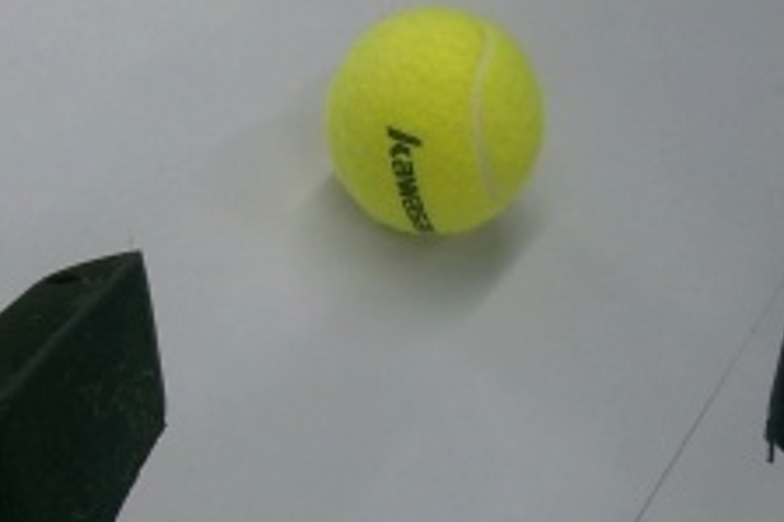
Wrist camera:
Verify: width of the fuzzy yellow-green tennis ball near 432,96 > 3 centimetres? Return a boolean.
true

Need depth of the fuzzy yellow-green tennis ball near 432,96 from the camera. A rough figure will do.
20 centimetres

